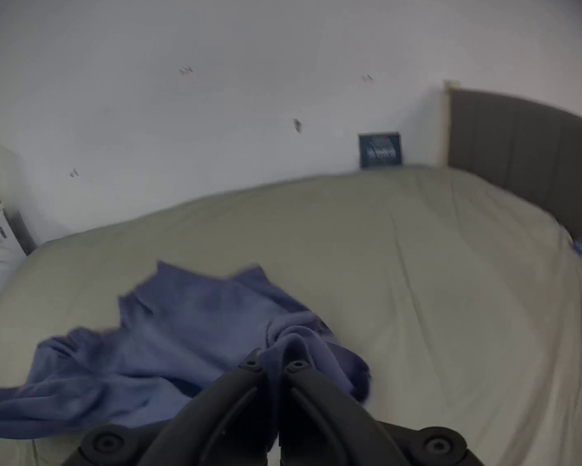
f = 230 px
Prompt: I'd like the distance from the camera to point [136, 153].
Response: 729 mm

Prompt: What's the z-distance of point [296, 236] from the camera?
Response: 470 mm

Prompt: Looking at this photo, what's the depth of point [231, 198]?
Response: 723 mm

Prompt: So how far away from us is point [283, 171] in this picture?
Response: 843 mm

Prompt: Could you estimate how far point [423, 381] is from the camera?
Response: 189 mm

Prompt: Report the depth value at point [111, 312].
Response: 333 mm

Prompt: How far back from the lens is point [247, 262]?
Response: 415 mm

